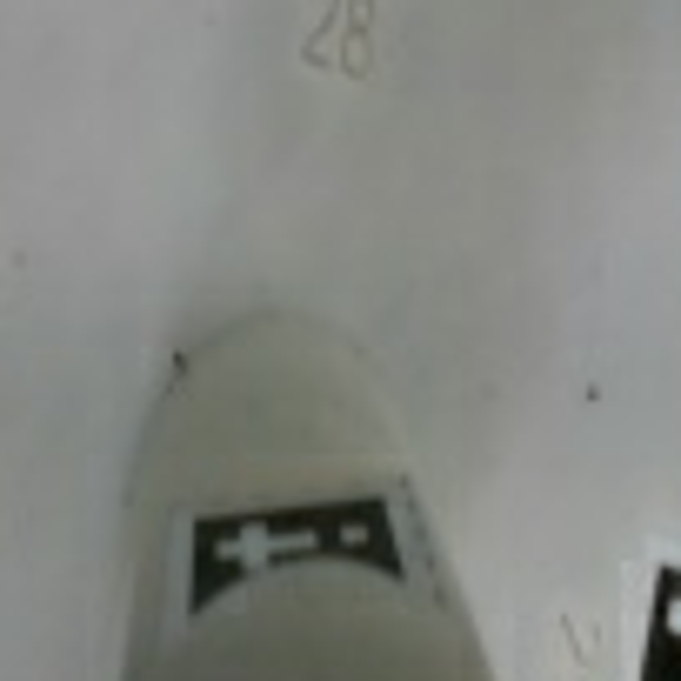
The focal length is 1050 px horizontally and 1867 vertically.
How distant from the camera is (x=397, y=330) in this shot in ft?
0.47

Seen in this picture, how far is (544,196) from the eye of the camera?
142 millimetres

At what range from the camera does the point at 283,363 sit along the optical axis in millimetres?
110

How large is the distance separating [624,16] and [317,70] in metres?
0.04

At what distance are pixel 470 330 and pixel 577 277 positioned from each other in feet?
0.05

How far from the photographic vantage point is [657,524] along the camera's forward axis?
151mm

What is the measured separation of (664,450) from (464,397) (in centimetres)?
2.9

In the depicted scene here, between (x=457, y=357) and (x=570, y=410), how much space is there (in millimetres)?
16

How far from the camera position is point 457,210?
0.14 m

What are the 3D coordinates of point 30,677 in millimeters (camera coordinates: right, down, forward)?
(-43, 26, 141)

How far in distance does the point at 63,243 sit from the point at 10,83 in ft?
0.04

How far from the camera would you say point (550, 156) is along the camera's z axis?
5.58 inches

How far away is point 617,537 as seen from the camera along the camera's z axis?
0.15 metres

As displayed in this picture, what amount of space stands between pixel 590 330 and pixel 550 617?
0.02 m

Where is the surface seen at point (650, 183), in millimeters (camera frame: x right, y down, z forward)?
(41, -12, 144)

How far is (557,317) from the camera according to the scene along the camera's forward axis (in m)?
0.14

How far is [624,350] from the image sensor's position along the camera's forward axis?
147 millimetres

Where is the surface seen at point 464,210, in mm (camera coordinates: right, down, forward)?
(16, -10, 141)
